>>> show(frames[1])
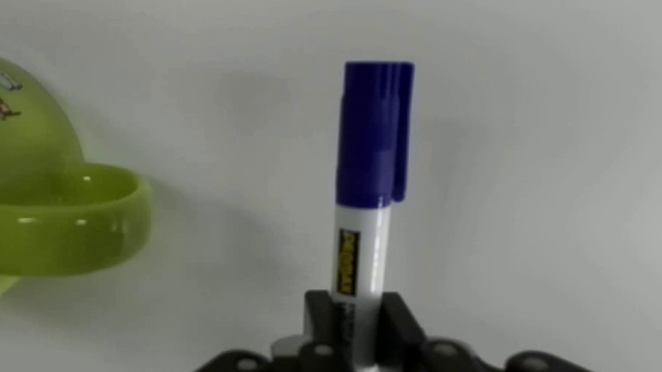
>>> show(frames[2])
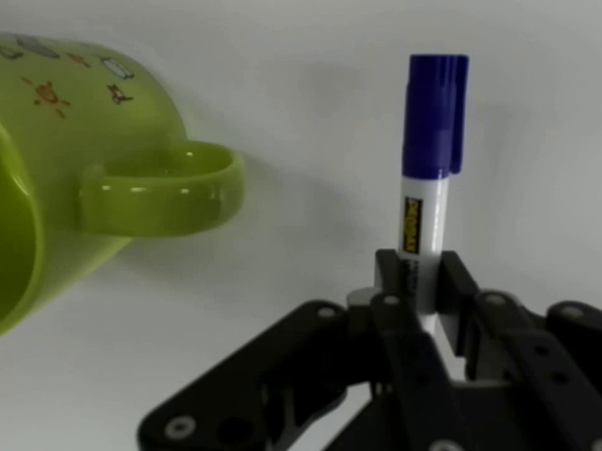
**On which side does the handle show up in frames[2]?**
left

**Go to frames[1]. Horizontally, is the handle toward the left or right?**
left

